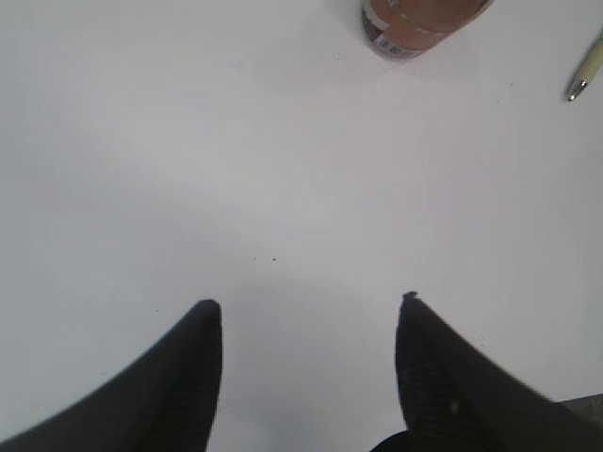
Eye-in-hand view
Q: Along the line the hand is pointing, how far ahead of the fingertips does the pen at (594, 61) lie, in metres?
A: Approx. 0.259 m.
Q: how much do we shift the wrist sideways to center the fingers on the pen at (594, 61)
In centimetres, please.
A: Something like 21.0 cm right.
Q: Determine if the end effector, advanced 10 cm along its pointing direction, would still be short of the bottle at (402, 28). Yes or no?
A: Yes.
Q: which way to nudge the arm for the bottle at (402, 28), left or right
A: Hmm, right.
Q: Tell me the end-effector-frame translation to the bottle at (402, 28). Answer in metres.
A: Move the gripper 0.055 m right, 0.074 m up and 0.187 m forward.
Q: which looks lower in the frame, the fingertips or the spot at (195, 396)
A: In the frame, the spot at (195, 396) appears lower than the fingertips.
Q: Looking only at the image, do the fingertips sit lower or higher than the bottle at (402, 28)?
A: In the image, the fingertips appear lower than the bottle at (402, 28).
